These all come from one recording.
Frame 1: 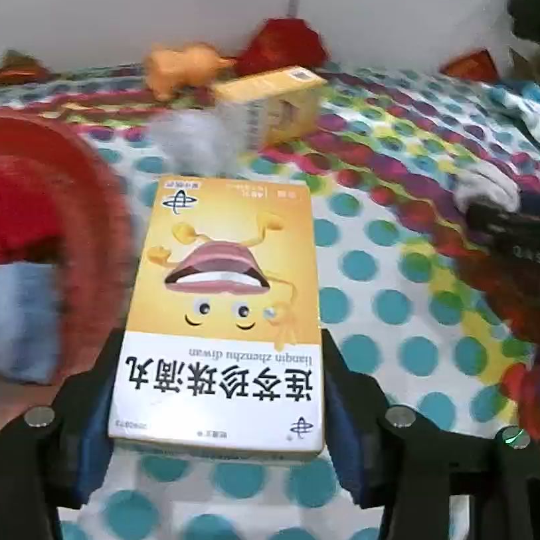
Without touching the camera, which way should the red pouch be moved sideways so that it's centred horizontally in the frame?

right

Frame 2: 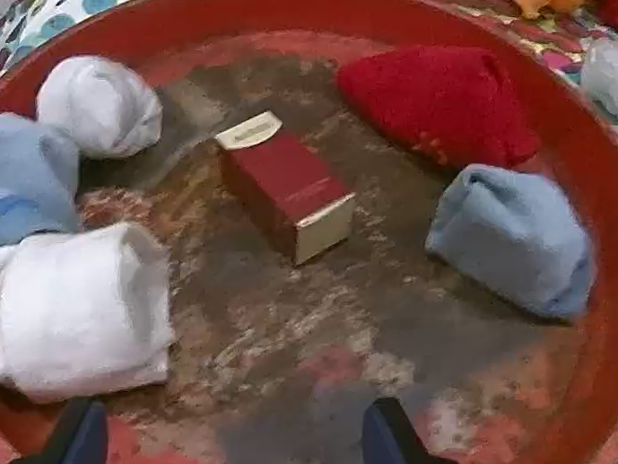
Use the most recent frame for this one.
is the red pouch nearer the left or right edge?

right

